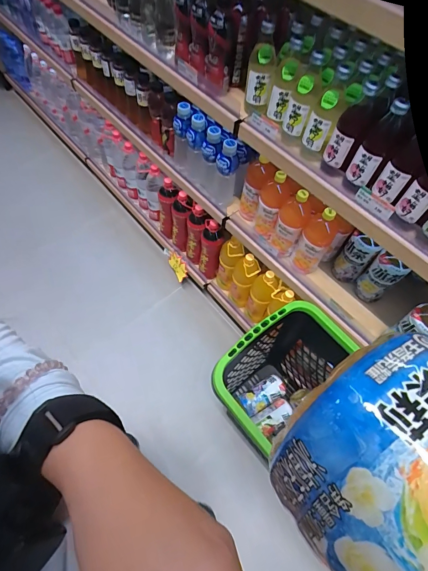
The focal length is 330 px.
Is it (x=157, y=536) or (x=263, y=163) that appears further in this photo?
(x=263, y=163)

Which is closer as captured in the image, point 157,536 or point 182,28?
point 157,536

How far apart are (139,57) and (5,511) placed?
1.399 meters

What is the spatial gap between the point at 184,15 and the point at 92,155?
139.1 cm

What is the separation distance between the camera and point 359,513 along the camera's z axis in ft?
0.289

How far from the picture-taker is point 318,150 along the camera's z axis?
717 mm

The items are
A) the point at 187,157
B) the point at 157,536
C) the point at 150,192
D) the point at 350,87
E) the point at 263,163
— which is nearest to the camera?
the point at 157,536

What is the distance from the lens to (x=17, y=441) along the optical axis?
0.192 m

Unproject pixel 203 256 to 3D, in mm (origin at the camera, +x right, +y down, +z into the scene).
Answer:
(-42, -120, 1338)

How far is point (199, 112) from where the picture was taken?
1041 mm

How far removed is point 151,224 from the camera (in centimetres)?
164.5

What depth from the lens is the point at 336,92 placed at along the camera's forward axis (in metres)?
0.616

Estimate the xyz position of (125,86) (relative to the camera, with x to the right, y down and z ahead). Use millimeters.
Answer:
(-324, -725, 1200)

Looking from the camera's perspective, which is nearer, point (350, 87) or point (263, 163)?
point (350, 87)

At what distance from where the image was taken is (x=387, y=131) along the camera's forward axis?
1.940 feet

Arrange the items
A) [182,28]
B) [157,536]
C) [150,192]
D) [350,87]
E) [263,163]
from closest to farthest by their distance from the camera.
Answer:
[157,536] < [350,87] < [182,28] < [263,163] < [150,192]

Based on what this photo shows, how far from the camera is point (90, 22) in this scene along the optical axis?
1361 mm

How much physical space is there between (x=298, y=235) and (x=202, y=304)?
0.726 m

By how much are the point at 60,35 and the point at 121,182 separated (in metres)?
0.853

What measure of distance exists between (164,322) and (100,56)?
115.2 cm

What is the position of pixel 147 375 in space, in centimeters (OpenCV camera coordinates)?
(-33.4, 44.8, 164.5)

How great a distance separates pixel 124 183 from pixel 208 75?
94.1cm

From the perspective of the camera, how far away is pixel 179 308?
5.250 feet
